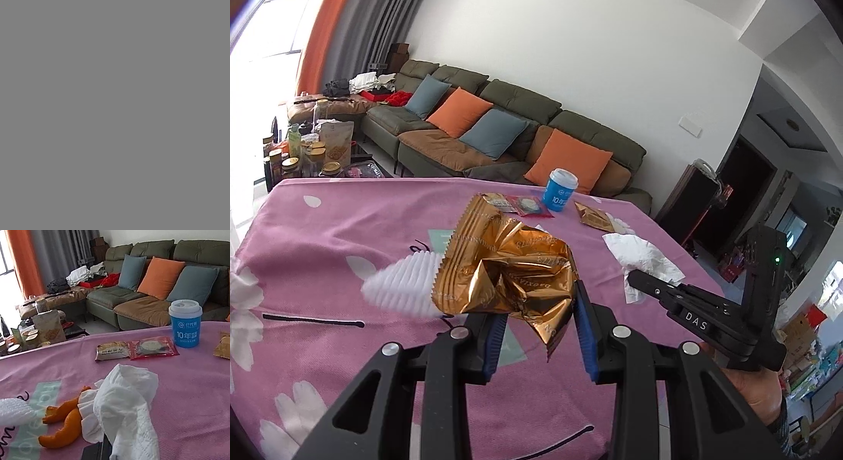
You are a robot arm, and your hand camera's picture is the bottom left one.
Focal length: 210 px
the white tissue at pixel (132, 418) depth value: 0.09 m
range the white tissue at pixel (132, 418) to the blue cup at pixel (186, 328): 0.29 m
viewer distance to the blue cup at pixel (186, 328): 0.34 m
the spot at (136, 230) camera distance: 2.56 m
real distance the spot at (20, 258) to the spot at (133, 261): 2.19 m
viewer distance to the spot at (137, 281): 2.11 m
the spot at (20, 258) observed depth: 3.16 m
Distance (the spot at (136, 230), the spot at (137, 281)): 1.05 m
